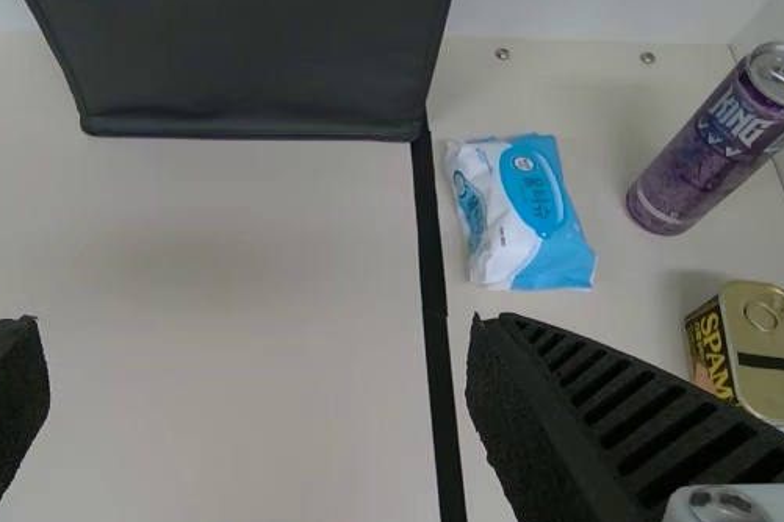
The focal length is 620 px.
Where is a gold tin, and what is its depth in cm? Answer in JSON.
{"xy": [744, 336], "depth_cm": 41.8}
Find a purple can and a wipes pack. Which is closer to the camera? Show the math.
Purple can: at (750, 117), depth ≈ 38.4 cm
Wipes pack: at (521, 227), depth ≈ 43.9 cm
Depths: 38.4 < 43.9
Answer: purple can
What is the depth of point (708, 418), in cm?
7.9
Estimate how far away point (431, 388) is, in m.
0.445
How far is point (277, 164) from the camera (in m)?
0.525
